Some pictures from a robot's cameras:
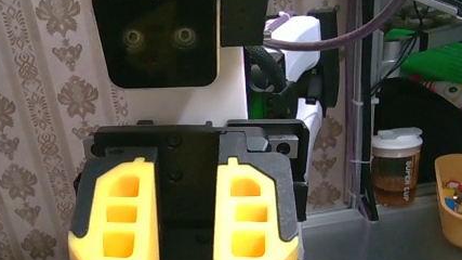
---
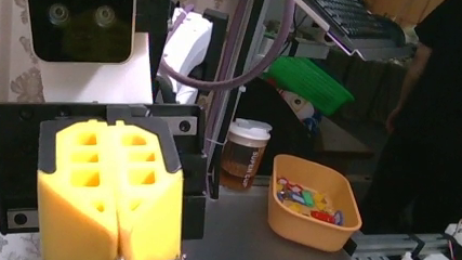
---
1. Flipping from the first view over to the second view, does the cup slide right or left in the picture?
left
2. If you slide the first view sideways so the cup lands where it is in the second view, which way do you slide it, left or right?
left
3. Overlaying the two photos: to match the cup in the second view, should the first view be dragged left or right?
left
